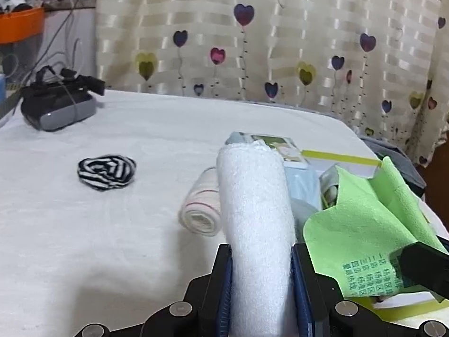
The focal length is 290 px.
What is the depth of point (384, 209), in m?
0.141
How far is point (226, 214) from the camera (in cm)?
12.3
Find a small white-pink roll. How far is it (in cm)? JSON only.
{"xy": [201, 212], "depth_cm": 28.5}
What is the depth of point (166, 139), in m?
0.455
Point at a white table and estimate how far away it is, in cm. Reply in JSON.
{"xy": [25, 258], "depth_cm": 21.2}
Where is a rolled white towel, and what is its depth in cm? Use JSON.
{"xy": [257, 230], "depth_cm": 11.2}
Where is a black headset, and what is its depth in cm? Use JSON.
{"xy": [60, 104], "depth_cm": 40.1}
